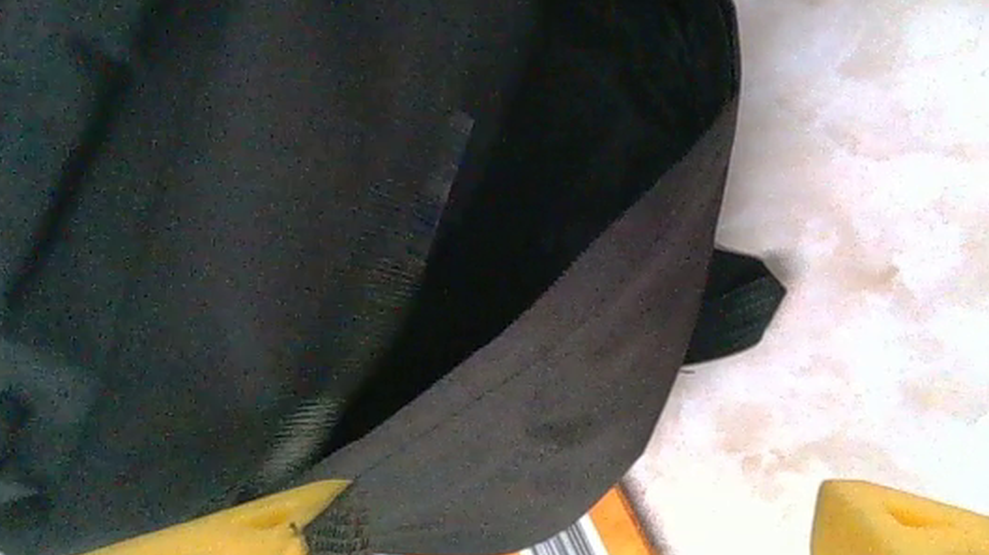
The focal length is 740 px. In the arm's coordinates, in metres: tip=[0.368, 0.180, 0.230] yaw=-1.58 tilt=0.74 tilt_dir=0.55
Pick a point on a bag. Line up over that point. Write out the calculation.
Bag: pixel (363, 92)
Where the gripper would land: (825, 409)
Offset right in the image ≈ -0.127 m
Offset up in the image ≈ 0.108 m
Image right, in the arm's axes = (cos(yaw), sin(yaw)) = (cos(-1.58), sin(-1.58)) = (-0.009, -1.000)
Image up, in the arm's axes = (-sin(yaw), cos(yaw)) = (1.000, -0.009)
Move = offset right * image right + offset up * image up = -0.127 * (-0.009, -1.000) + 0.108 * (1.000, -0.009) = (0.109, 0.126) m
Target = tip + move = (0.368, 0.180) + (0.109, 0.126) = (0.477, 0.306) m
Distance to move = sqrt(0.109^2 + 0.126^2) = 0.167 m
Lined up before moving (within 0.02 m)? 0.167 >= 0.02, so no
